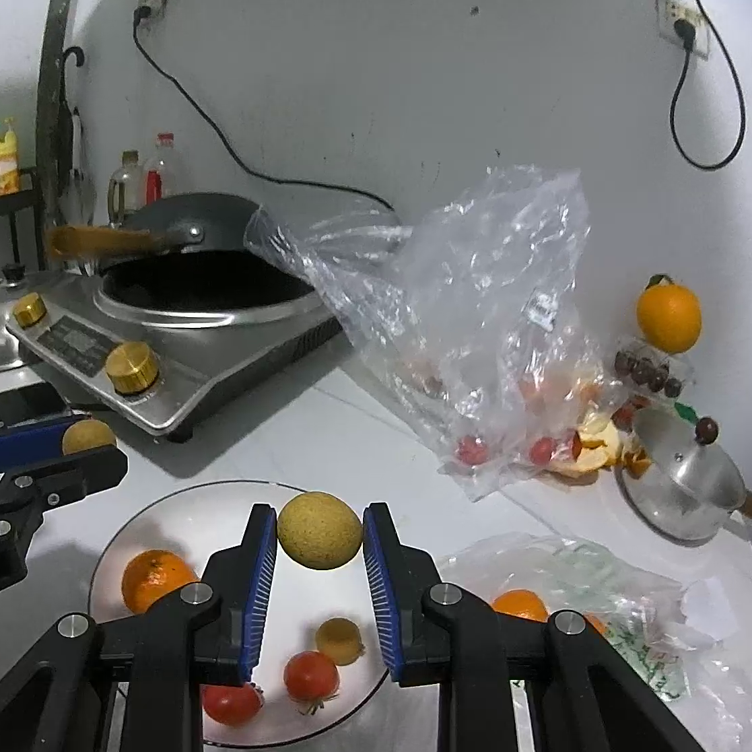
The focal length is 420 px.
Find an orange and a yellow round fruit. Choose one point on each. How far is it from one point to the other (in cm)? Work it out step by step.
Orange: at (157, 571), depth ~ 19.4 cm
Yellow round fruit: at (318, 529), depth ~ 11.0 cm
Offset in the image plane ~ 10.0 cm
Depth offset = 19.4 - 11.0 = 8.4 cm
Straight-line distance = sqrt(offset in the image plane**2 + depth offset**2) = sqrt(10.0**2 + 8.4**2) = 13.1 cm
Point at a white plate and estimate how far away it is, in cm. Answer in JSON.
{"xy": [195, 523], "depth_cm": 26.0}
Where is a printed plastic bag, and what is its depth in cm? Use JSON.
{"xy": [457, 307], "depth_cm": 32.2}
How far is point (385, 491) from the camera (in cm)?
32.8
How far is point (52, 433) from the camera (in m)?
0.16
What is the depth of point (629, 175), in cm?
38.9
